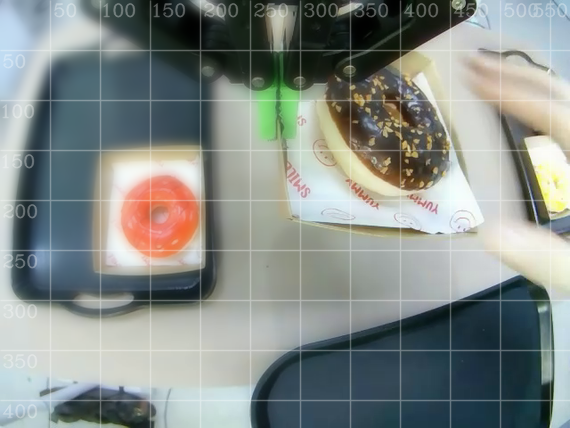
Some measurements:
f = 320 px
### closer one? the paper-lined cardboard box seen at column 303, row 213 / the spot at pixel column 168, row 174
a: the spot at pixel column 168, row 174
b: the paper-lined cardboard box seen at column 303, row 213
b: the paper-lined cardboard box seen at column 303, row 213

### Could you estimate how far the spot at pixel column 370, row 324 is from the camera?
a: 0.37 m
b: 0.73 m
a: 0.37 m

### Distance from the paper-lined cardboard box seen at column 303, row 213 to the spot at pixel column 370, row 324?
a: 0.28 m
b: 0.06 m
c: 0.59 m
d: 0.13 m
a: 0.28 m

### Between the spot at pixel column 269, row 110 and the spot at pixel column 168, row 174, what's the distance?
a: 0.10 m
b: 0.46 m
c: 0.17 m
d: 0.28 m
d: 0.28 m

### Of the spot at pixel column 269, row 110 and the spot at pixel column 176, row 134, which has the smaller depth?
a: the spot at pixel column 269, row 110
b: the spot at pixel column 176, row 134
a: the spot at pixel column 269, row 110

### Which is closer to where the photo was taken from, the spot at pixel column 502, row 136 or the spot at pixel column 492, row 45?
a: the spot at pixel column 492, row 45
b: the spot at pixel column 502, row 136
b: the spot at pixel column 502, row 136

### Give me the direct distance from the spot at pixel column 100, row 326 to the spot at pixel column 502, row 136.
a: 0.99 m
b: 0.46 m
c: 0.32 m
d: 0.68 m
d: 0.68 m

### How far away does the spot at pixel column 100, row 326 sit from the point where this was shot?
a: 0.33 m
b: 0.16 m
a: 0.33 m

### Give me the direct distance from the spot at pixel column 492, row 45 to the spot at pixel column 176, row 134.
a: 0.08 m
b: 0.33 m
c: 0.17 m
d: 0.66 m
d: 0.66 m

